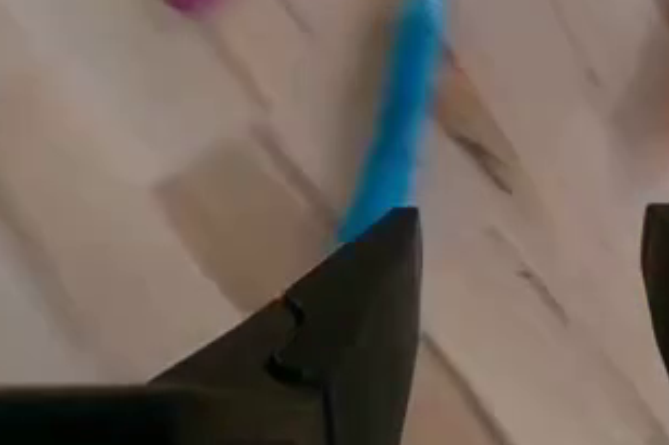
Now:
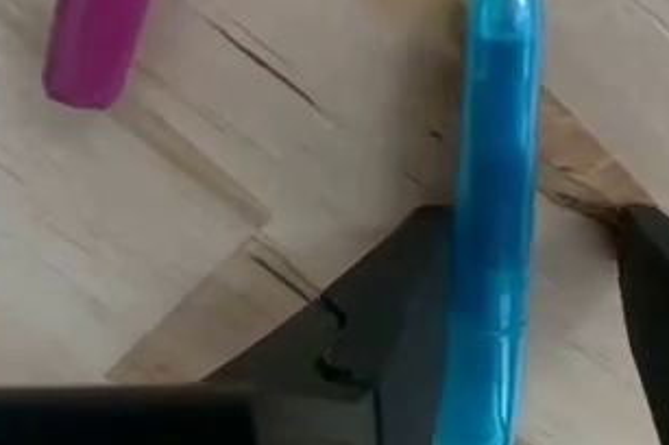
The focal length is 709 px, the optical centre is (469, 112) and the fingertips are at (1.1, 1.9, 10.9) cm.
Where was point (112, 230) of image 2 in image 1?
[177, 94]
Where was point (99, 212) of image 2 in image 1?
[173, 82]
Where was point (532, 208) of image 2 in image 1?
[424, 129]
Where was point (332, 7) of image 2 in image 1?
out of view
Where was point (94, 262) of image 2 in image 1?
[163, 110]
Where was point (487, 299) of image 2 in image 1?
[387, 175]
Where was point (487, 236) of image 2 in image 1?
[392, 140]
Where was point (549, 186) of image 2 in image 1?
[450, 126]
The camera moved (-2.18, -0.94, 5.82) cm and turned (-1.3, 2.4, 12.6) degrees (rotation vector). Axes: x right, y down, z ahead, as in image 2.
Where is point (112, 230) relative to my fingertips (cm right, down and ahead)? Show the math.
In image 1: (177, 94)
Lens distortion: small
With the camera's turn undone = (177, 94) rotated by (1.3, -2.4, -12.6) degrees = (143, 146)
Disparity in y = 146 − 230 = -84 px
Pixels from centre = 146 − 112 = 34 px
Depth = (focal length × move down − pixels from centre × move ahead) ÷ disparity = (709 × (-0.94) − 34 × 5.82) ÷ (-84) = (-666.46 − 197.88) ÷ (-84) = -864.34 ÷ (-84) = 10.3 cm
Right of the camera = (x − centre x) × depth ÷ focal length = (112 − 469) × 10.3 ÷ 709 = -5.2 cm
Down from the camera = (y − centre y) × depth ÷ focal length = (230 − 112) × 10.3 ÷ 709 = 1.7 cm
From the fingertips = (right, down, depth) − fingertips = (-5.2, 1.7, 10.3) − (1.1, 1.9, 10.9) = (-6.3, -0.2, -0.6) cm
Would closing now pinch that exact spot? no
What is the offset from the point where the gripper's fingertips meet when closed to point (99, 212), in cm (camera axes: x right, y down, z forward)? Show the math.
In image 1: (173, 82)
Lens distortion: small
With the camera's turn undone = (173, 82) rotated by (1.3, -2.4, -12.6) degrees = (136, 135)
Disparity in y = 135 − 212 = -77 px
Pixels from centre = 135 − 112 = 23 px
Depth = (focal length × move down − pixels from centre × move ahead) ÷ disparity = (709 × (-0.94) − 23 × 5.82) ÷ (-77) = (-666.46 − 133.86) ÷ (-77) = -800.32 ÷ (-77) = 10.4 cm
Right of the camera = (x − centre x) × depth ÷ focal length = (99 − 469) × 10.4 ÷ 709 = -5.4 cm
Down from the camera = (y − centre y) × depth ÷ focal length = (212 − 112) × 10.4 ÷ 709 = 1.5 cm
From the fingertips = (right, down, depth) − fingertips = (-5.4, 1.5, 10.4) − (1.1, 1.9, 10.9) = (-6.5, -0.4, -0.5) cm
Would closing now pinch that exact spot? no
